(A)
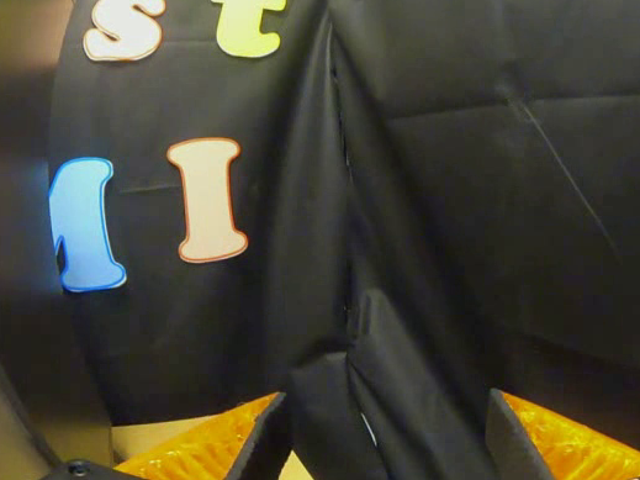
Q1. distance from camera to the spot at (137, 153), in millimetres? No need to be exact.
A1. 779mm

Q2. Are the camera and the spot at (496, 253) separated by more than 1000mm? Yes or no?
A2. no

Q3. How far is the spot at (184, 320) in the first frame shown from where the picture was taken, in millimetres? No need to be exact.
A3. 888mm

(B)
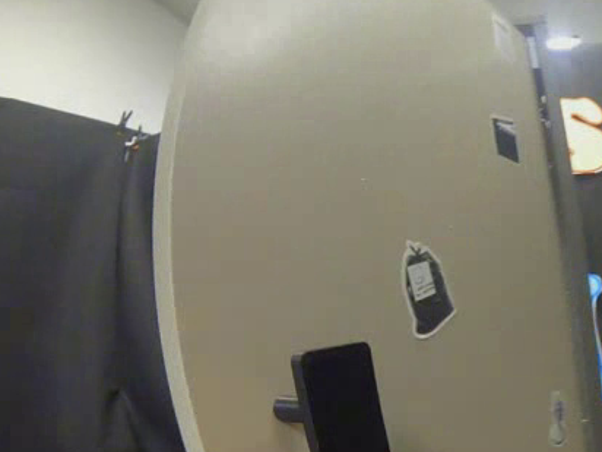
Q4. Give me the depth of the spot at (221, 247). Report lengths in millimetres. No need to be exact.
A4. 153mm

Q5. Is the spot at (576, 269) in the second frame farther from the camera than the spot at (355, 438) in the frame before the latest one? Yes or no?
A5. no

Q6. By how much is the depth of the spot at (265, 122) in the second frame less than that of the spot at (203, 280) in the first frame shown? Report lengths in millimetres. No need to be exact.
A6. 731mm

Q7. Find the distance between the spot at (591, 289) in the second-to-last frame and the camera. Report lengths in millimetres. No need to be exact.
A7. 402mm

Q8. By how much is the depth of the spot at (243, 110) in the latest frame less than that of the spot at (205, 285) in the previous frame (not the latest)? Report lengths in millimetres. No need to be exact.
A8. 741mm

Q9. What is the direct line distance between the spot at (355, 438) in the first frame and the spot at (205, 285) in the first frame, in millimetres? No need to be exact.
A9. 610mm

